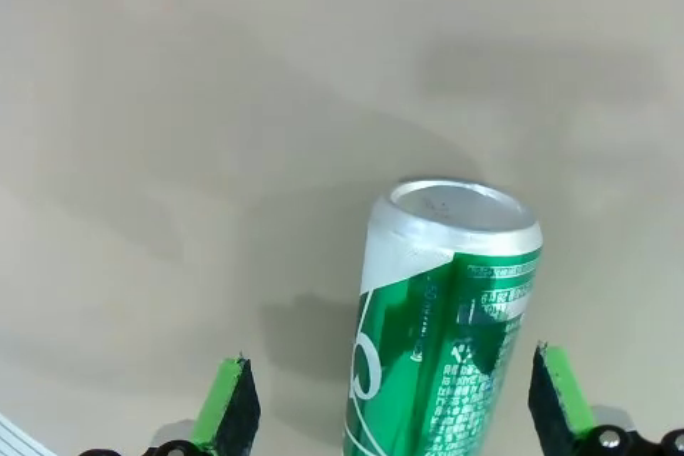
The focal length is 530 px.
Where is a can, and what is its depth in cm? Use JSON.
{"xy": [453, 245], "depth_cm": 13.1}
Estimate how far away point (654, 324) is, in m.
0.185
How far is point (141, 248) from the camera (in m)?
0.193
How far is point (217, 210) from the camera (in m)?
0.185
